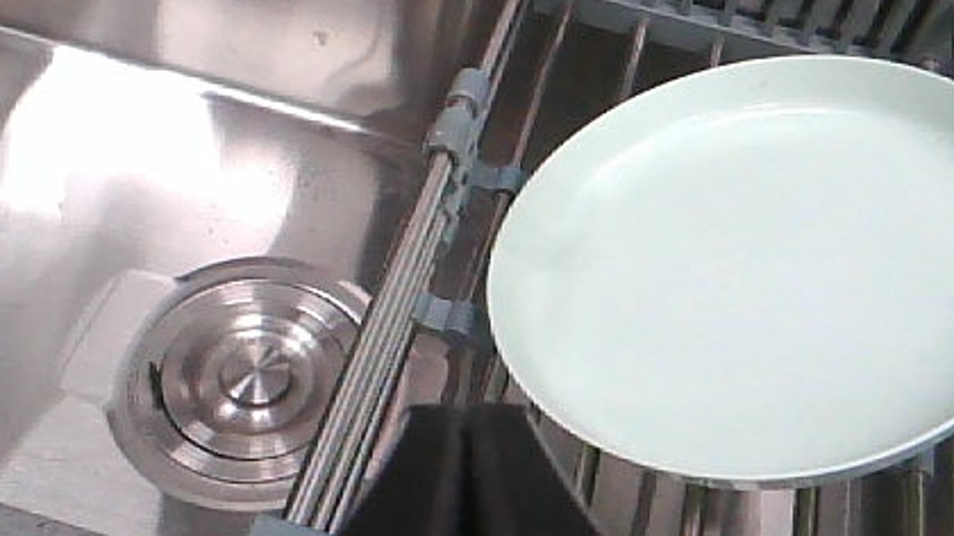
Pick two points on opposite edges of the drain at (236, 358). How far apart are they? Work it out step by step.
Physical size ≈ 12.8 cm
Opposite edges: (175, 496), (280, 261)
Size in pixels = sqrt((280 - 175)^2 + (496 - 261)^2) = 257 px
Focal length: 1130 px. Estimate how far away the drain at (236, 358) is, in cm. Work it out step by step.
Depth = focal length * physical size / size in pixels = 1130 * 12.8 / 257 = 56.3 cm
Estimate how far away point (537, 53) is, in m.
0.518
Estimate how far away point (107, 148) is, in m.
0.609
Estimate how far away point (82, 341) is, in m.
0.535
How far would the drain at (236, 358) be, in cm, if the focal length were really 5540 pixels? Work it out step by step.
Depth = focal length * physical size / size in pixels = 5540 * 12.8 / 257 = 275.9 cm
